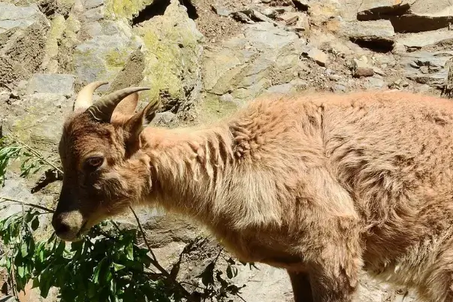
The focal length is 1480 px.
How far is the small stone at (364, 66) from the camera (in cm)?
1914.1
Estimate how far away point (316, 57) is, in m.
19.125
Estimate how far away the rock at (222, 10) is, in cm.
1975.0
